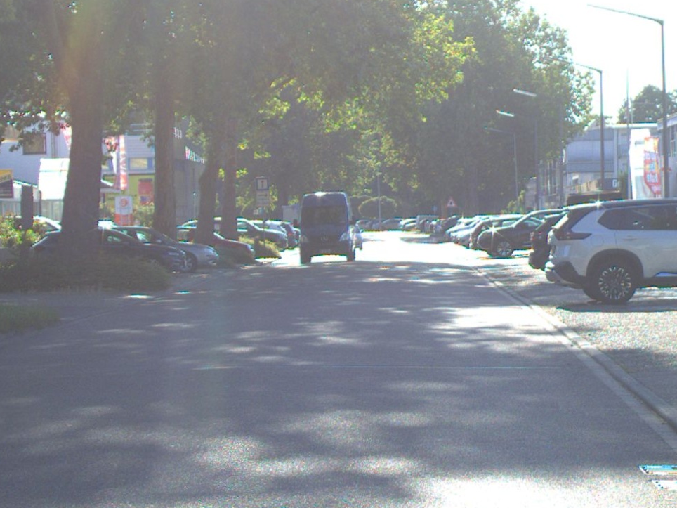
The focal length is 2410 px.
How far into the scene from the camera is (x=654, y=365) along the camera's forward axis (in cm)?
2413

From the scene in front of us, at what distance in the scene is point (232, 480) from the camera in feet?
47.6

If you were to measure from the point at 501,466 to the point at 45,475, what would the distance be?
2.89 meters

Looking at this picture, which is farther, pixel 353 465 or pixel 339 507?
pixel 353 465

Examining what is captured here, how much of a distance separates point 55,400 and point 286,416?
3.17 meters

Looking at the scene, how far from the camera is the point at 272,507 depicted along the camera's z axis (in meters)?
13.2

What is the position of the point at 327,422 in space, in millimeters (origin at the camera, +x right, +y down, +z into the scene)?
(-84, 1275, 18354)

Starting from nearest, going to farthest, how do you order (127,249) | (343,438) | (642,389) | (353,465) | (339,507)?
(339,507) < (353,465) < (343,438) < (642,389) < (127,249)

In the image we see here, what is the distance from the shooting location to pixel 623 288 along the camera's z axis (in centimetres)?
3938

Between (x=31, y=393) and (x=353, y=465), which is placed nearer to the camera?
(x=353, y=465)

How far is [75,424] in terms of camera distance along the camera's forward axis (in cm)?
1881

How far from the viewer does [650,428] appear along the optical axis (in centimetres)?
1785

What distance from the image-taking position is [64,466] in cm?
1569

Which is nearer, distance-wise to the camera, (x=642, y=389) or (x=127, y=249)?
(x=642, y=389)

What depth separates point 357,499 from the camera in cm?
1354

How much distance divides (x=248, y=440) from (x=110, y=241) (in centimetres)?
4057

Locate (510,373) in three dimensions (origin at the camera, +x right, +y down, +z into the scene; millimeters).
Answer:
(1678, 1156, 23350)

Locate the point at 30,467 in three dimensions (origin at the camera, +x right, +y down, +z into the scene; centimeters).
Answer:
(-200, 138, 1577)

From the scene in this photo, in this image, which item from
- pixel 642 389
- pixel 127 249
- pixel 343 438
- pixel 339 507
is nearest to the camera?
pixel 339 507

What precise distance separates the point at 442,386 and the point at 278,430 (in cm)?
441

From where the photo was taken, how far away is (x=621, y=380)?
22.8 metres

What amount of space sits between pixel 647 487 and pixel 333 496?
191 centimetres

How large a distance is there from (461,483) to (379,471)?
85cm
